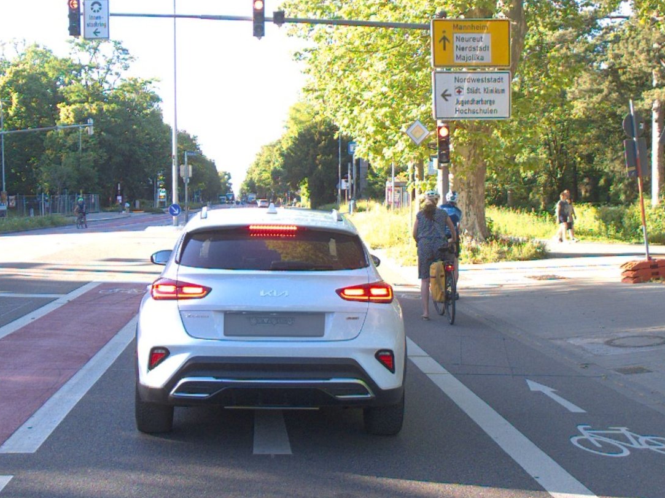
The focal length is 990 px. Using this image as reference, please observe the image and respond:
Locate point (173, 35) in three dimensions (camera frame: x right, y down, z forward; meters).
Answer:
(-7.68, -9.83, 47.24)

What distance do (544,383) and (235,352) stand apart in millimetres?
3851

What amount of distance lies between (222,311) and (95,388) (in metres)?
2.60

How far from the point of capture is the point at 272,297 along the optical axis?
6089 millimetres

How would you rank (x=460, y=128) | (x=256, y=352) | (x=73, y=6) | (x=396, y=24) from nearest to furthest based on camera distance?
(x=256, y=352) → (x=73, y=6) → (x=460, y=128) → (x=396, y=24)

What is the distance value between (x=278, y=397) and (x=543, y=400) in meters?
2.94

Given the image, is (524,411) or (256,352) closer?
(256,352)

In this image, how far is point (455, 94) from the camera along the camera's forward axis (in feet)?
73.2

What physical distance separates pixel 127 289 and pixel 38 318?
4.41 meters

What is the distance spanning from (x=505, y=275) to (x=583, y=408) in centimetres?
1238

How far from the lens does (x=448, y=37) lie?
22233 mm

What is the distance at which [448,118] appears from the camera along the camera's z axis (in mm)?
22280

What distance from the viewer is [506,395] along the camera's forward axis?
8.35m

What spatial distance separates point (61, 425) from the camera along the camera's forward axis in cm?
681

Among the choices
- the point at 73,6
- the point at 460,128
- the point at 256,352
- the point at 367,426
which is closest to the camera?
the point at 256,352

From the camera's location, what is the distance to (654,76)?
74842 millimetres

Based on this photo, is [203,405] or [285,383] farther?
[203,405]

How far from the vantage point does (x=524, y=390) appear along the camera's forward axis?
8.63 meters

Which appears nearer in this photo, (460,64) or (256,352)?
(256,352)

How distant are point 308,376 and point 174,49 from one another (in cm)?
4298

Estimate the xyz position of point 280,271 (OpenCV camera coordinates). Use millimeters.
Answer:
(-323, 134, 6139)

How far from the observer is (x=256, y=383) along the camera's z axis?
6043mm

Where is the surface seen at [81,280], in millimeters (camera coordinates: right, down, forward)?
(-4862, 581, 19080)
